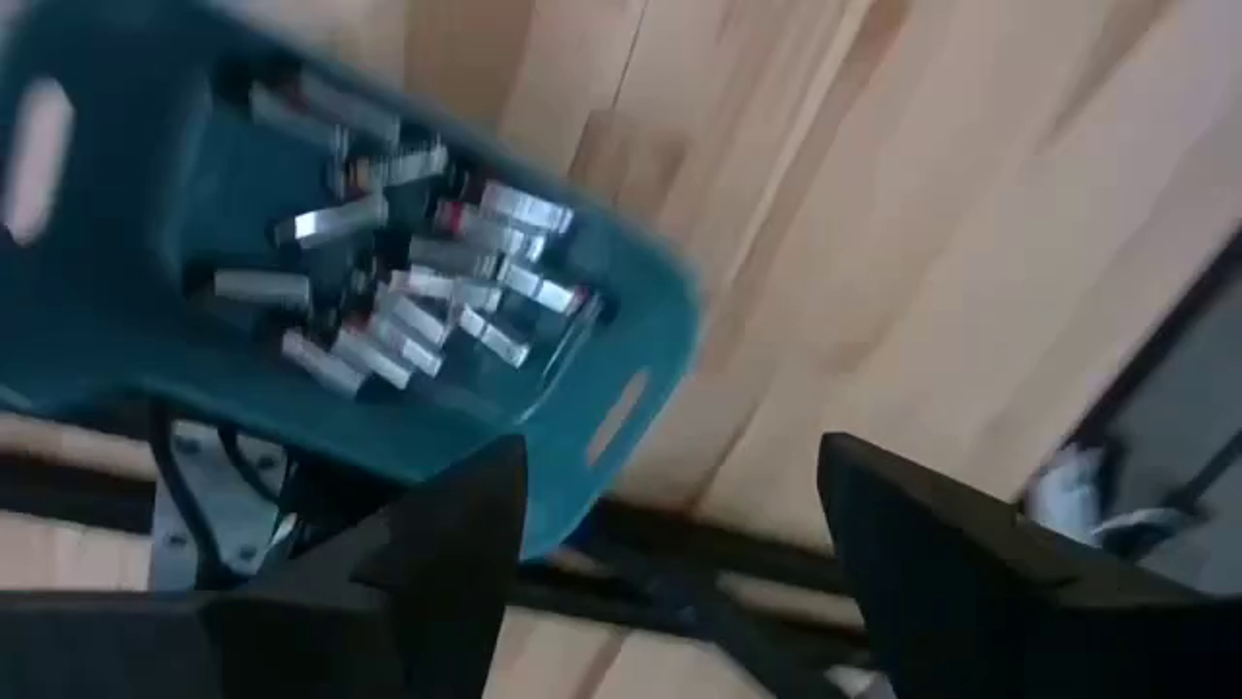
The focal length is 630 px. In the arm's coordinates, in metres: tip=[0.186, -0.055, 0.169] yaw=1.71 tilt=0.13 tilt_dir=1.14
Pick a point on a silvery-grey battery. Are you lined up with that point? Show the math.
Silvery-grey battery: pixel (321, 226)
Going straight down, the gripper lands at: (604, 234)
Error right in the picture: about -0.113 m
Error up in the picture: about 0.008 m
Picture right, in the arm's axes = (cos(yaw), sin(yaw)) = (cos(1.71), sin(1.71)) = (-0.139, 0.990)
Picture up, in the arm's axes = (-sin(yaw), cos(yaw)) = (-0.990, -0.139)
Move = error right * picture right + error up * picture up = -0.113 * (-0.139, 0.990) + 0.008 * (-0.990, -0.139) = (0.008, -0.113) m
New position = tip + move = (0.186, -0.055) + (0.008, -0.113) = (0.194, -0.168) m
Length of the move = sqrt(0.008^2 + (-0.113)^2) = 0.113 m
Lined up (within 0.02 m)? 0.113 >= 0.02, so no
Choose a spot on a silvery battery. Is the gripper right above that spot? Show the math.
Silvery battery: pixel (476, 327)
Going straight down, the gripper lands at: (604, 234)
Error right in the picture: about -0.057 m
Error up in the picture: about -0.040 m
Picture right, in the arm's axes = (cos(yaw), sin(yaw)) = (cos(1.71), sin(1.71)) = (-0.139, 0.990)
Picture up, in the arm's axes = (-sin(yaw), cos(yaw)) = (-0.990, -0.139)
Move = error right * picture right + error up * picture up = -0.057 * (-0.139, 0.990) + (-0.040) * (-0.990, -0.139) = (0.048, -0.051) m
New position = tip + move = (0.186, -0.055) + (0.048, -0.051) = (0.234, -0.106) m
Length of the move = sqrt(0.048^2 + (-0.051)^2) = 0.070 m
Lined up (within 0.02 m)? 0.070 >= 0.02, so no
